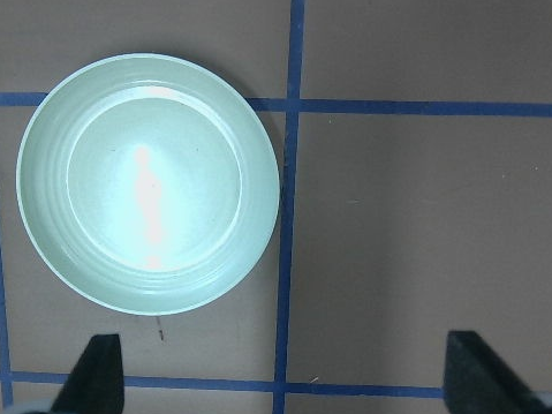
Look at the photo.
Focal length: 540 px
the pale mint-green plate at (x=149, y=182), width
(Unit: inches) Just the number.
7.8
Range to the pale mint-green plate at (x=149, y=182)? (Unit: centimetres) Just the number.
42.1
